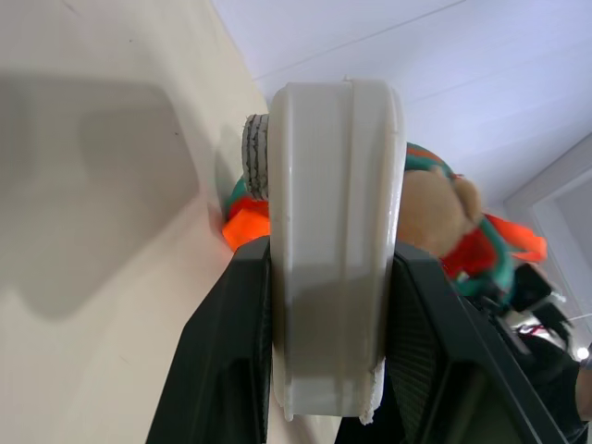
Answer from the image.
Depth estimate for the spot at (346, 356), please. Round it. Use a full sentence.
From where the picture was taken, the spot at (346, 356) is about 8 cm away.
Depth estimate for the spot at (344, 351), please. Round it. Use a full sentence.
From where the picture was taken, the spot at (344, 351) is about 8 cm away.
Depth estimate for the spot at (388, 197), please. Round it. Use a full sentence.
From where the picture was taken, the spot at (388, 197) is about 7 cm away.
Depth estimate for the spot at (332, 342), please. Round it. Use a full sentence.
From where the picture was taken, the spot at (332, 342) is about 8 cm away.
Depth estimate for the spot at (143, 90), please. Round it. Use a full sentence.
From where the picture was taken, the spot at (143, 90) is about 19 cm away.
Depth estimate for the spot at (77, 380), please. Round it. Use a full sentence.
From where the picture was taken, the spot at (77, 380) is about 11 cm away.
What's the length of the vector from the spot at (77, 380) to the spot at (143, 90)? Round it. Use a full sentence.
The real-world distance between the spot at (77, 380) and the spot at (143, 90) is approximately 14 cm.
